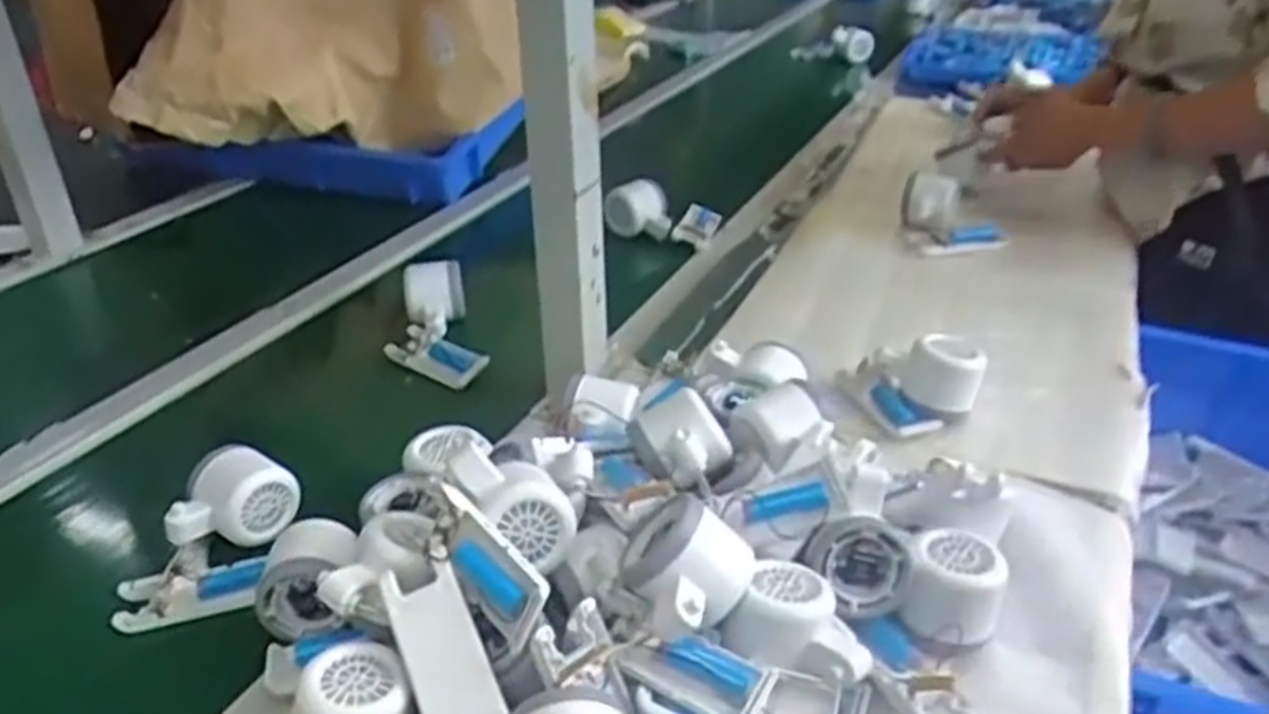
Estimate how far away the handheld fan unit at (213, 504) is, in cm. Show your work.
Endpoints: (254, 448), (133, 634)
Actual span ≈ 14.6 cm
Span in pixels = √((254 - 133)² + (634 - 448)²) = 222 px
Focal length ≈ 950 px
Distance = focal length × actual span / span in pixels = 950 × 14.6 / 222 = 62.5 cm
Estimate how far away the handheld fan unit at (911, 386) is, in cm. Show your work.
Endpoints: (848, 397), (986, 354)
Actual span ≈ 11.7 cm
Span in pixels = √((986 - 848)² + (397 - 354)²) = 145 px
Distance = focal length × actual span / span in pixels = 950 × 11.7 / 145 = 76.7 cm
